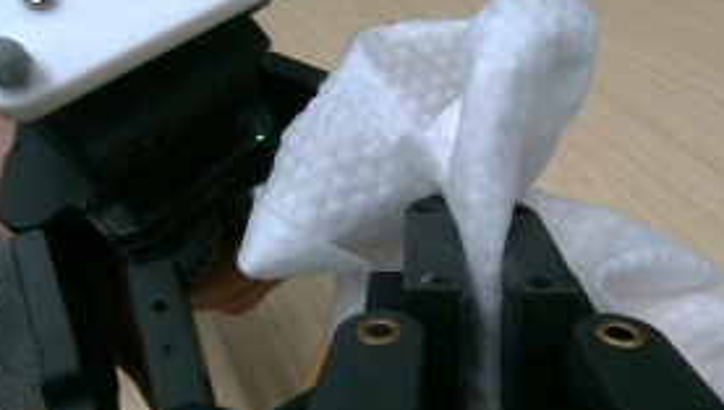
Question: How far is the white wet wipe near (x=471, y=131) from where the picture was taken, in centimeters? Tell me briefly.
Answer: The white wet wipe near (x=471, y=131) appears at a camera distance of 8.9 cm.

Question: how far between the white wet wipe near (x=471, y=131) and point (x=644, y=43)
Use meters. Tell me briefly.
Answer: The distance from the white wet wipe near (x=471, y=131) to point (x=644, y=43) is 0.361 m.

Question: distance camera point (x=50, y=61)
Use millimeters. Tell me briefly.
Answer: Seen from the camera, point (x=50, y=61) lies at a depth of 79 mm.

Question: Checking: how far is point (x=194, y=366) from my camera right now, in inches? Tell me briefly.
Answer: Relative to the camera, point (x=194, y=366) sits at a depth of 4.9 in.

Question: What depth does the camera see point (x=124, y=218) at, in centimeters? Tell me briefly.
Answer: Looking through the camera, point (x=124, y=218) is about 12.4 cm away.

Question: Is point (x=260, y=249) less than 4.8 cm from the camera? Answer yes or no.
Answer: no

